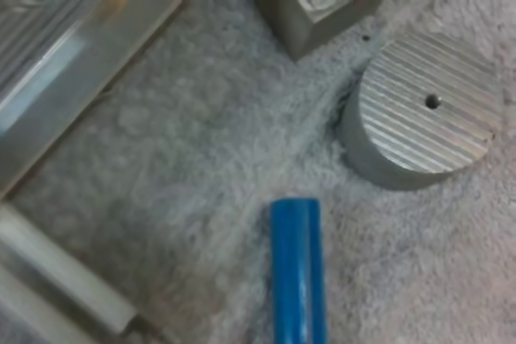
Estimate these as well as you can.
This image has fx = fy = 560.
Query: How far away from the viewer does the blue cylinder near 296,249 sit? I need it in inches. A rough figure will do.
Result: The blue cylinder near 296,249 sits about 8 inches away.
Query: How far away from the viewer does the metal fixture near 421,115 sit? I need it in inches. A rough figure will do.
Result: The metal fixture near 421,115 sits about 7 inches away.
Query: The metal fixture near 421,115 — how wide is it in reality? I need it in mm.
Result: Somewhere near 48 millimetres.
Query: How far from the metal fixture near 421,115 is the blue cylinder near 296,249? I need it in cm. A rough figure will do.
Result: It's about 6 centimetres.
